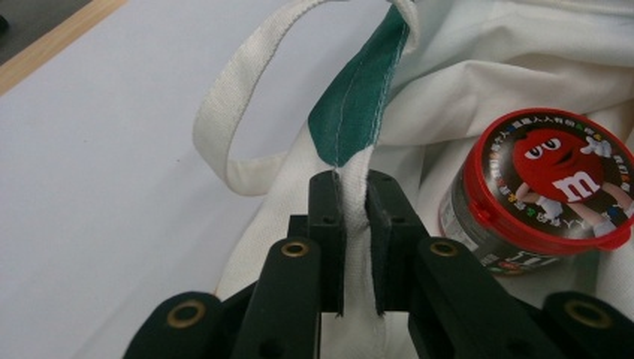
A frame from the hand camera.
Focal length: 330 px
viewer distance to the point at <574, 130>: 0.139 m
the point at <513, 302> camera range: 0.055 m
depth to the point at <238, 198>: 0.227 m
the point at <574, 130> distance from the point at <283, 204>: 0.135 m
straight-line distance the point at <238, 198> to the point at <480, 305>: 0.191 m
